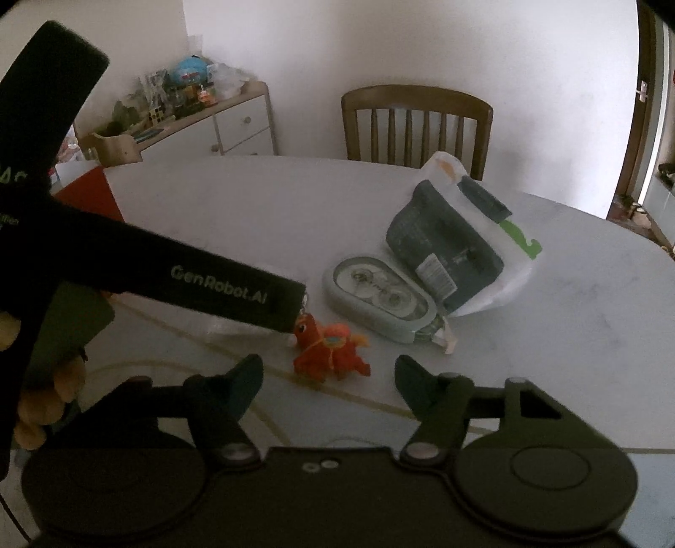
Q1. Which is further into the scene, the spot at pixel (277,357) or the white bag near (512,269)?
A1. The spot at pixel (277,357)

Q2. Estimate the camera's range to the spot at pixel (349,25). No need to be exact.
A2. 72 cm

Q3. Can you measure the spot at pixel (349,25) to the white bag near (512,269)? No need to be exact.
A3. 98 cm

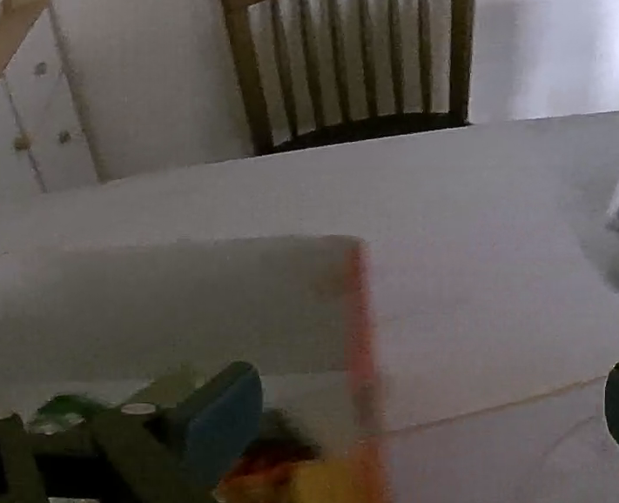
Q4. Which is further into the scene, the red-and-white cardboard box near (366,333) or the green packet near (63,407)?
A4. The green packet

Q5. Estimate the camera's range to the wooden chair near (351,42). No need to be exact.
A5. 113 cm

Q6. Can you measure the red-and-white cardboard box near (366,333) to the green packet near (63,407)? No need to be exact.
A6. 21 cm

